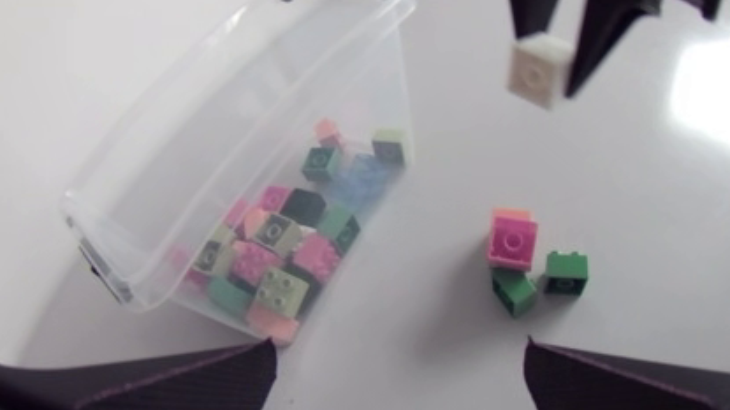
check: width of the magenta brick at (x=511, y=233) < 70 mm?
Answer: yes
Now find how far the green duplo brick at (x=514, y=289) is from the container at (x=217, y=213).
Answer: 198 mm
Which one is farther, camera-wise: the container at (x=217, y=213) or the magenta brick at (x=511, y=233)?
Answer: the magenta brick
